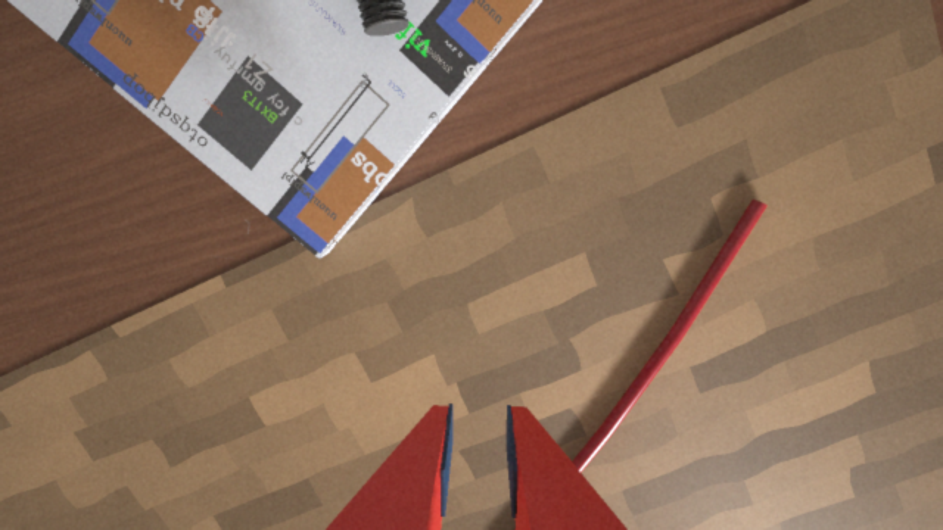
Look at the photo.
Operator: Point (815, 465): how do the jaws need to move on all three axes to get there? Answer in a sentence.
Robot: Head 15.8cm to the right, 6.4cm down and 7.3cm forward.
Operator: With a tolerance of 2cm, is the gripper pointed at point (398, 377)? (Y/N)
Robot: N
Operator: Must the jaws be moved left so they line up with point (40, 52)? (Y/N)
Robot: Y
